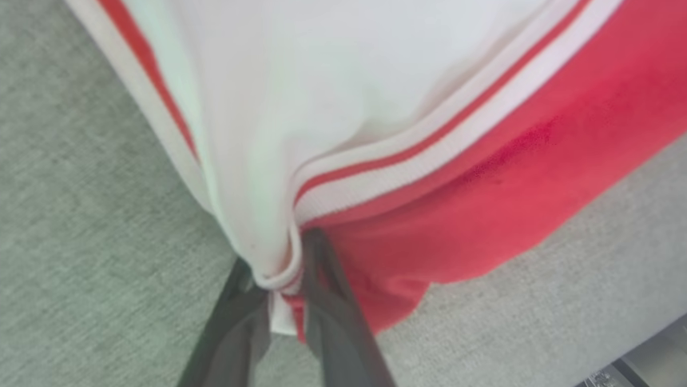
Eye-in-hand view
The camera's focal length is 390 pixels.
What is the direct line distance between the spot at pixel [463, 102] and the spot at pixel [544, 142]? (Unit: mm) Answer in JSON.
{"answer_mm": 25}
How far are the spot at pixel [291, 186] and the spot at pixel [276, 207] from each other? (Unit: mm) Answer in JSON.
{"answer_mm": 5}
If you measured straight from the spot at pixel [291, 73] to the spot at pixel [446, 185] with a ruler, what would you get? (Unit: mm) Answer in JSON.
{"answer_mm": 45}
